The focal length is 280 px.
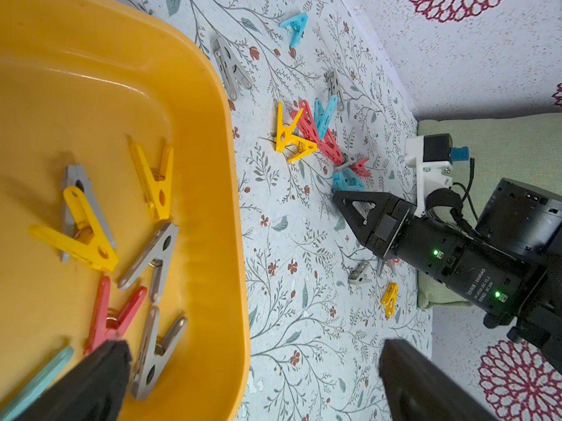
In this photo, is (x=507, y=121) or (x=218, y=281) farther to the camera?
(x=507, y=121)

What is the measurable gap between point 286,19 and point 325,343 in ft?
1.319

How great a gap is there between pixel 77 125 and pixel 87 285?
0.097 meters

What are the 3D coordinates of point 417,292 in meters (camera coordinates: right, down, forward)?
(0.302, 0.170, 0.661)

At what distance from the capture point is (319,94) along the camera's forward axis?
1.335ft

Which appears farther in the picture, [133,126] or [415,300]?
[415,300]

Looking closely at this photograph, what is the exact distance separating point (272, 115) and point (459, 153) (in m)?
0.209

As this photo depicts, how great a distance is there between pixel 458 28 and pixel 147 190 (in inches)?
24.59

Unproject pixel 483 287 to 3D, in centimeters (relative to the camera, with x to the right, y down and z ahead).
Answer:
(19.0, 6.7, 28.4)

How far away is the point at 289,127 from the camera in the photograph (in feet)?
1.075

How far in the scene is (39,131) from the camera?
153mm

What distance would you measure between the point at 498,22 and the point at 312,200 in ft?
1.579

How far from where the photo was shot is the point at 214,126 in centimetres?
19.7

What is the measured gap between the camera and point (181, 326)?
21.6cm

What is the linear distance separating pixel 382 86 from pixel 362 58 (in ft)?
0.292

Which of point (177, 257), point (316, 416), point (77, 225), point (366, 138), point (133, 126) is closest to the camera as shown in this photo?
point (77, 225)

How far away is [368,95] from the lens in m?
0.531

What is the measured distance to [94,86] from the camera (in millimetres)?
178

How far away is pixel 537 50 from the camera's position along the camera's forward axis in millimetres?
554

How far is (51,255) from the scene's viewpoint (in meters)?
0.160

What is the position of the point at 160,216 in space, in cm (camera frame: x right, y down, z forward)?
(-9.1, 0.4, 20.5)

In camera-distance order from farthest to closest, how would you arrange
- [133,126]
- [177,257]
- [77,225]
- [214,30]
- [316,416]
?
[316,416], [214,30], [177,257], [133,126], [77,225]

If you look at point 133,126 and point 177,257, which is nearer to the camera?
point 133,126
